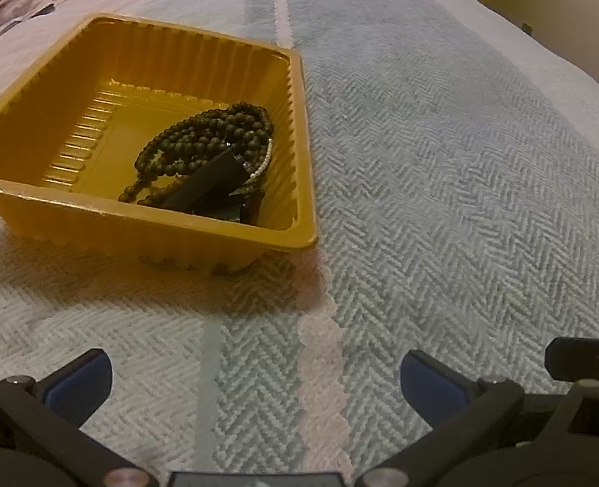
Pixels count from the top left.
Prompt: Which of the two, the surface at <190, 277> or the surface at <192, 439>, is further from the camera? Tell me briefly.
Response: The surface at <190, 277> is the more distant one.

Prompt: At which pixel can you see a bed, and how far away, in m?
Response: <446, 166>, 0.37 meters

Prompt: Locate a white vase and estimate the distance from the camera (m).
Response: I can't answer that: there isn't a white vase in the photo.

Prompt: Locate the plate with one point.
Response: I don't see a plate.

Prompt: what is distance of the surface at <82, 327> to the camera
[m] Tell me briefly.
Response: It's 0.21 meters away.

